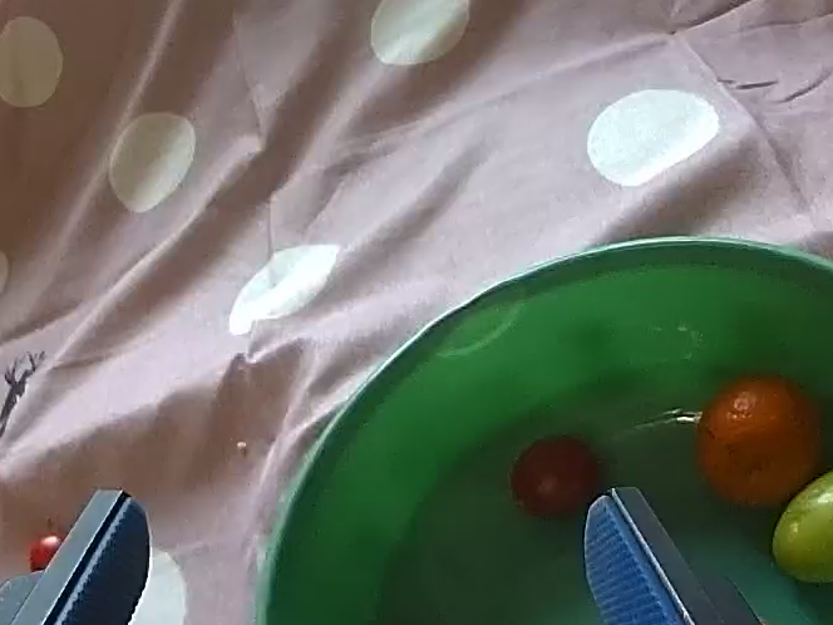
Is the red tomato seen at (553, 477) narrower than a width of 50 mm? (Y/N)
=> Y
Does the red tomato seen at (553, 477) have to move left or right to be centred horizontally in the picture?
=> Left
